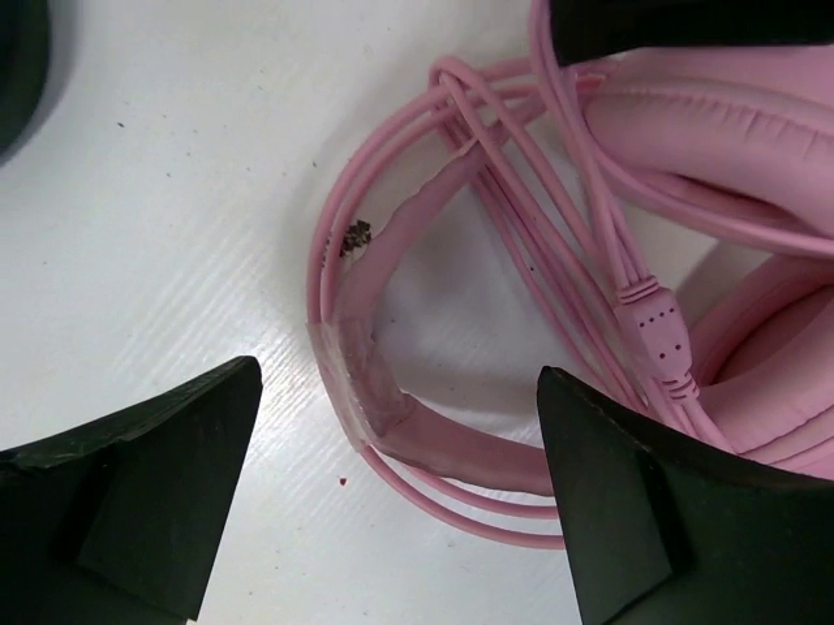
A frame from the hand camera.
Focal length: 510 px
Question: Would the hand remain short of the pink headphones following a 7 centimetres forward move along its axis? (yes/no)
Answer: No.

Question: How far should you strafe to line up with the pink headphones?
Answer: 8.3 centimetres to the right.

